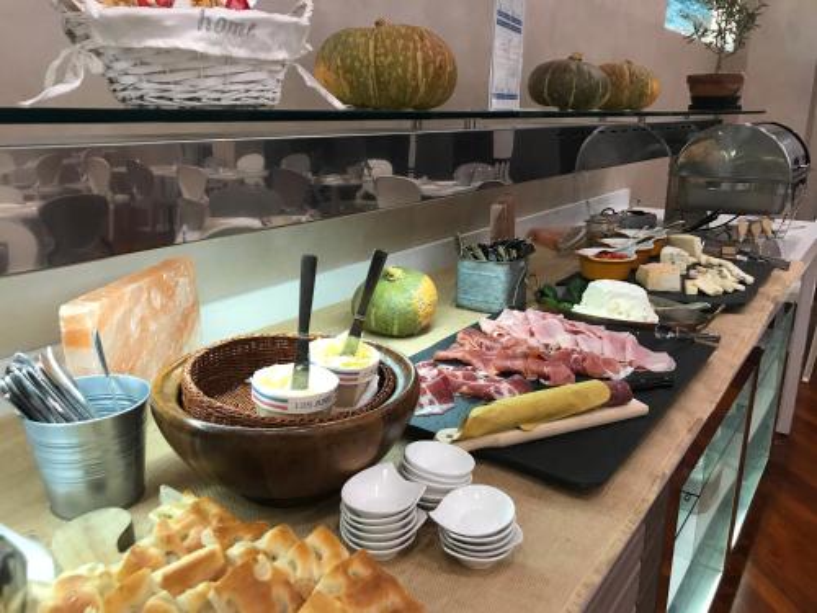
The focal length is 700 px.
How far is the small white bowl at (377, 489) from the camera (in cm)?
71.1
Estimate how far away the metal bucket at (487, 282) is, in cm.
145.9
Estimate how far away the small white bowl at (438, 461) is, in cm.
79.0
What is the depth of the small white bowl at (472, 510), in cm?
71.0
